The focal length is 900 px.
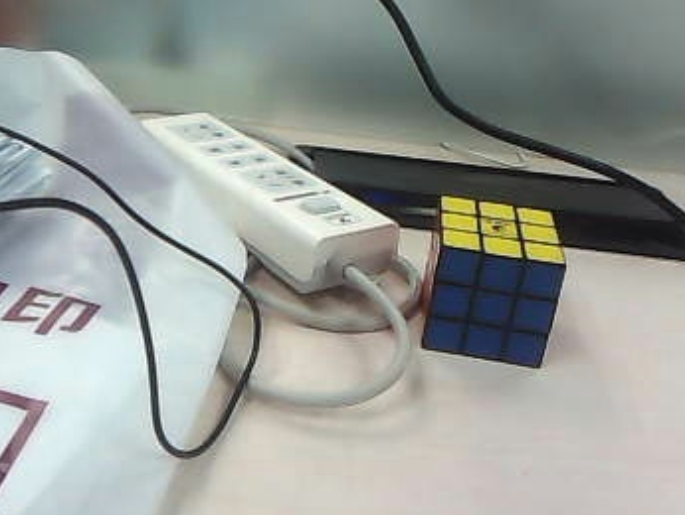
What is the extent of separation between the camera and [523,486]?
0.374m

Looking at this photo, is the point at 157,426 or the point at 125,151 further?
the point at 125,151

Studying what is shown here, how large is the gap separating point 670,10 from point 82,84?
0.419 m

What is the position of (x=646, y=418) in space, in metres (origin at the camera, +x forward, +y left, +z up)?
(0.425, -0.135, -0.072)

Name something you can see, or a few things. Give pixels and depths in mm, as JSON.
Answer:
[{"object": "colored cube", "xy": [495, 282], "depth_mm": 426}]

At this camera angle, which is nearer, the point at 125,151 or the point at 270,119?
the point at 125,151

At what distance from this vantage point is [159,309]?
39.1 cm

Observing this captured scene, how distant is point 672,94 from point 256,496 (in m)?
0.484

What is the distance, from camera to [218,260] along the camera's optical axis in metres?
0.418

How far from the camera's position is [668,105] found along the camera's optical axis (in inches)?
27.06

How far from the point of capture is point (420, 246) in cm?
54.2

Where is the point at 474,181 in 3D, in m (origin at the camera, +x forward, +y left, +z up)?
(0.617, -0.089, 0.052)

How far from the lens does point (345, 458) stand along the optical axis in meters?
0.372

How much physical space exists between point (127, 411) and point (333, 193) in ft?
0.642

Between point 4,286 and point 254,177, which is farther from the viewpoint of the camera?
point 254,177

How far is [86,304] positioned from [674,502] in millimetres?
253

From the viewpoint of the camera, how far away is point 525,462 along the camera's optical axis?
1.268 feet

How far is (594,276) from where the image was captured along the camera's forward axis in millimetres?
538
